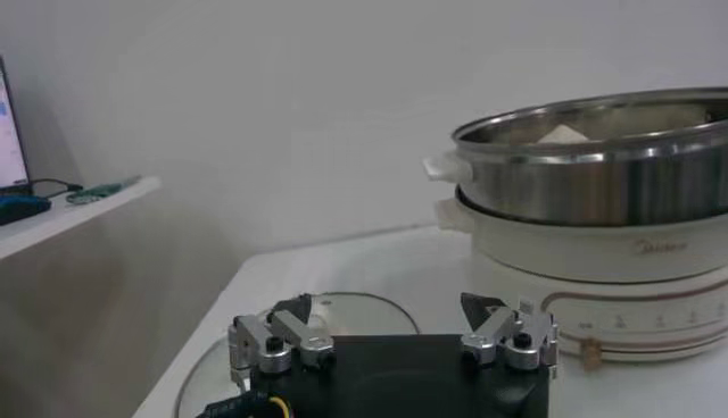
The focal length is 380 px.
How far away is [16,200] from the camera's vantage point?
1.574ft

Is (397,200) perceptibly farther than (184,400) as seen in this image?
Yes

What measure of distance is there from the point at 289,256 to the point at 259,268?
63 millimetres

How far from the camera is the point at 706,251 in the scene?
302 millimetres

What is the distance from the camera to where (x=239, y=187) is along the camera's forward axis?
2.499 ft

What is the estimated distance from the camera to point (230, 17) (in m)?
0.661

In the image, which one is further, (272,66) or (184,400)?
(272,66)

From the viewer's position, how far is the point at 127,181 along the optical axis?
2.122 ft

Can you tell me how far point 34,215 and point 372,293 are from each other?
471 mm

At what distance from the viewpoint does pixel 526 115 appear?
1.714ft

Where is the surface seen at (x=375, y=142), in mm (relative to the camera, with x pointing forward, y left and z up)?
(724, -23, 140)

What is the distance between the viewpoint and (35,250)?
81.5cm

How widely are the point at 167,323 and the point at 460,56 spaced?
0.852m

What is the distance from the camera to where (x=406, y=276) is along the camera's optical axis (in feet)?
1.936

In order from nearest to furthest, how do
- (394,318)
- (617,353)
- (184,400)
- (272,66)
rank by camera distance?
(617,353), (184,400), (394,318), (272,66)

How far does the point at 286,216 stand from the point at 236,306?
0.234m

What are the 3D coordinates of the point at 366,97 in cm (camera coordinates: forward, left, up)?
(69.8, -0.5, 22.0)

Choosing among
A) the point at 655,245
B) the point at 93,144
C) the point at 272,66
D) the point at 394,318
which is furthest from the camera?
the point at 93,144

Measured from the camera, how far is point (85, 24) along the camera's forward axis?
67.2cm

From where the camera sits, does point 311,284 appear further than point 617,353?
Yes

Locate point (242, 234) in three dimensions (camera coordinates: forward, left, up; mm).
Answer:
(793, 257, -41)

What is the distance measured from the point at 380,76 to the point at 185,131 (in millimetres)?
390

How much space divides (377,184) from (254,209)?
10.18 inches
